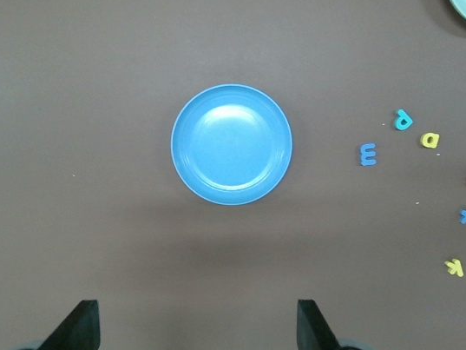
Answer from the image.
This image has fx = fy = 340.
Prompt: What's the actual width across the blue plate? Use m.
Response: approx. 0.196 metres

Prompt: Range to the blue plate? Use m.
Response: approx. 0.566 metres

